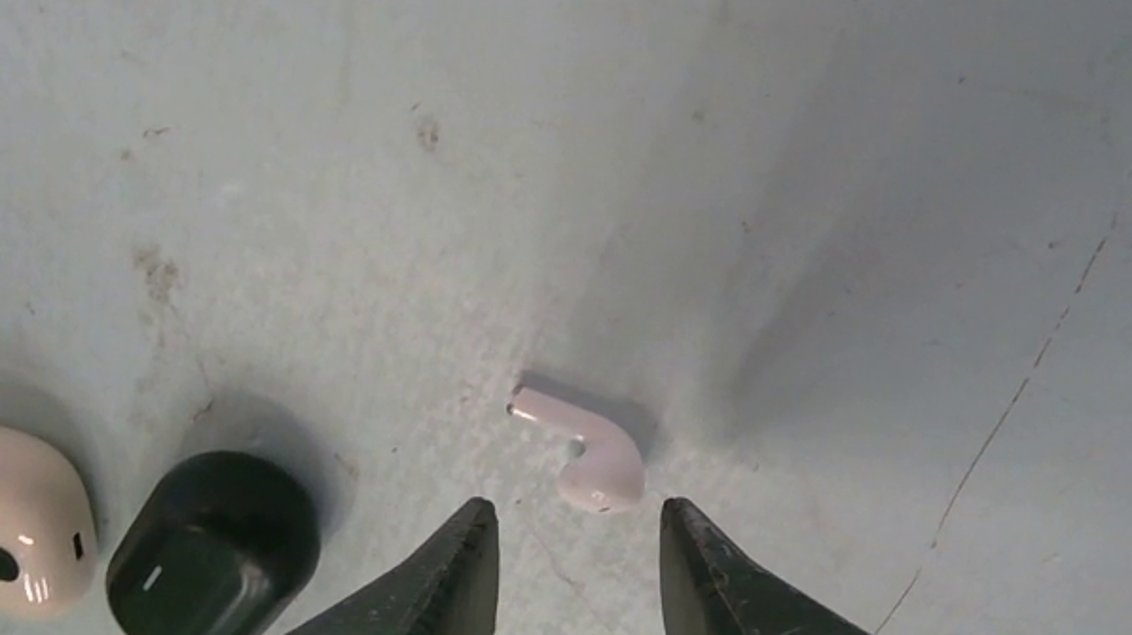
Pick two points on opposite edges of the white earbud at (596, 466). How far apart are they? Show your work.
Real size ≈ 2.8 cm
Opposite edges: (552, 396), (623, 508)
Size in the image = √((623 - 552)² + (508 - 396)²) = 133 px
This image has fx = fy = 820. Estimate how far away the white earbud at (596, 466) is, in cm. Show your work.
Distance from the camera = focal length × real size / size in the image = 820 × 2.8 / 133 = 17.3 cm
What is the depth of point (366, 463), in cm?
18.2
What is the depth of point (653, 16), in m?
0.124
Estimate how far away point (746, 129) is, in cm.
12.9
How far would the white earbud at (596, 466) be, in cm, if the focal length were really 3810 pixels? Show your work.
Distance from the camera = focal length × real size / size in the image = 3810 × 2.8 / 133 = 80.2 cm
